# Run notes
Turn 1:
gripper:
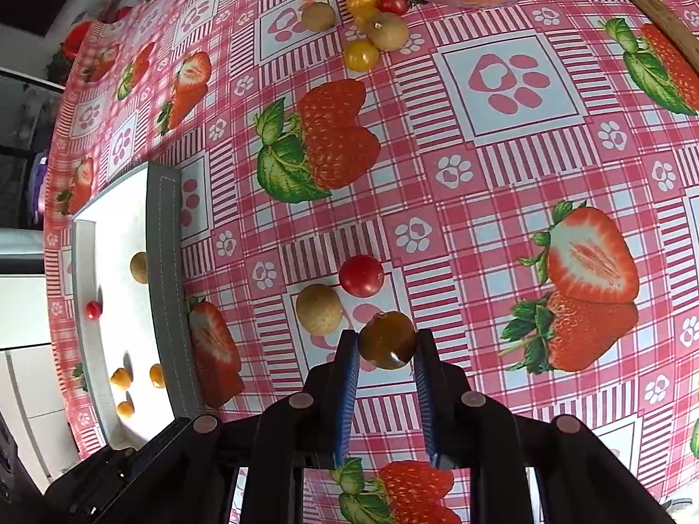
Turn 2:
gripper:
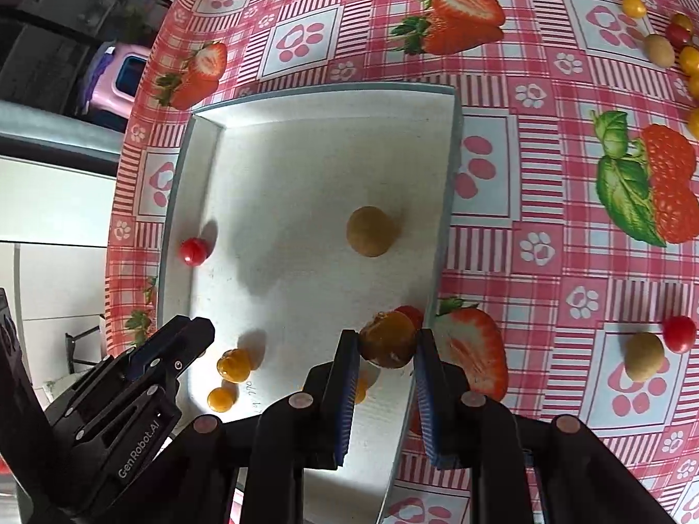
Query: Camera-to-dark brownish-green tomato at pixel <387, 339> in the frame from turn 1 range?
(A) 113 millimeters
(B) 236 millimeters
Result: A
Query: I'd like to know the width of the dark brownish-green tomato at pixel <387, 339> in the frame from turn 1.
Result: 22 millimeters
